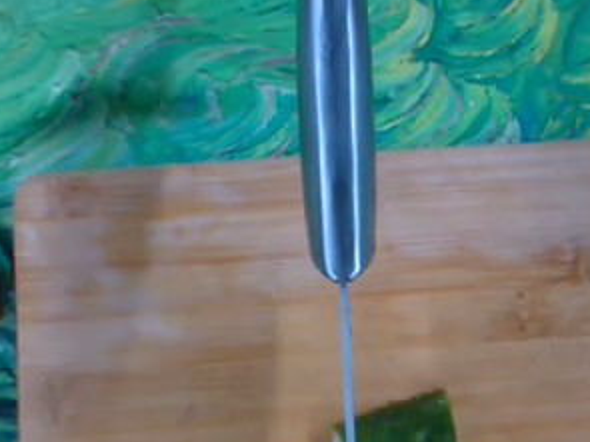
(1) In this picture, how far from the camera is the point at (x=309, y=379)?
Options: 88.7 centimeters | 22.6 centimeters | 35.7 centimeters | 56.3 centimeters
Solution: 35.7 centimeters
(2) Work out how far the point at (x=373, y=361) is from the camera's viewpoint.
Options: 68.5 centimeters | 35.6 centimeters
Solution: 35.6 centimeters
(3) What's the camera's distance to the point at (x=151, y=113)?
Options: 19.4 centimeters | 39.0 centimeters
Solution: 39.0 centimeters
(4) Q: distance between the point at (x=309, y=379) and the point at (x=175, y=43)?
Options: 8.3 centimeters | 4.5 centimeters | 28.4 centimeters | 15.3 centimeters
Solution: 15.3 centimeters
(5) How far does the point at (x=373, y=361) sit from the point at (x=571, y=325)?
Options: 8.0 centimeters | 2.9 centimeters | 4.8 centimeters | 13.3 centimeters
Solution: 8.0 centimeters
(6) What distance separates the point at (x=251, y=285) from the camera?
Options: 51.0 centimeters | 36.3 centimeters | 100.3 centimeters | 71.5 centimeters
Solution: 36.3 centimeters
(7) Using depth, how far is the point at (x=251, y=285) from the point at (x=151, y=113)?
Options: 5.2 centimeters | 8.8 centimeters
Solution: 8.8 centimeters
